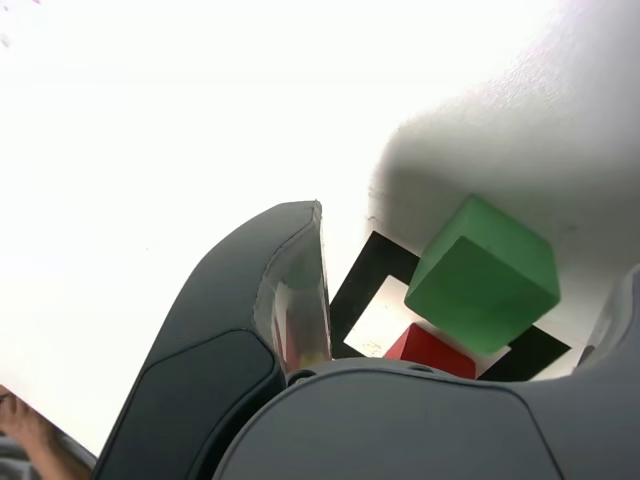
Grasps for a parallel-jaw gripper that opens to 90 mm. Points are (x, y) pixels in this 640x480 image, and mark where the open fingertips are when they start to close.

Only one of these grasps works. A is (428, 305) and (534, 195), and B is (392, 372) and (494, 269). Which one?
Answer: A

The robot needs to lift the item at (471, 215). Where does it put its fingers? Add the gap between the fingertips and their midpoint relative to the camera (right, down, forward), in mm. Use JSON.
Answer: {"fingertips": [[428, 161], [586, 311]], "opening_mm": 90, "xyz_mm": [78, -1, 157]}

